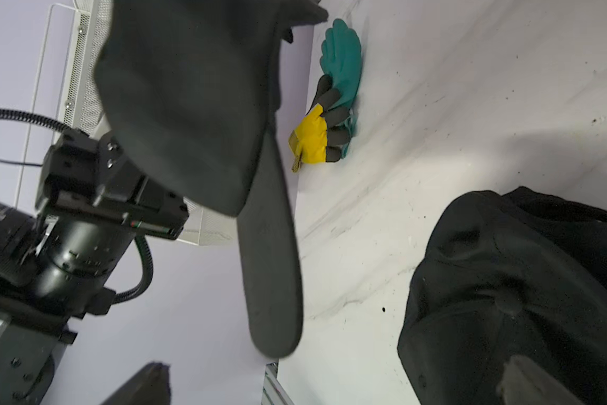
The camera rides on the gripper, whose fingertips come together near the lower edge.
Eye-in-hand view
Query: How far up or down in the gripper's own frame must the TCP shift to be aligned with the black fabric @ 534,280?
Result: 5.0 centimetres down
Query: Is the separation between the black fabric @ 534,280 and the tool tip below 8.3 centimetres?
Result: nope
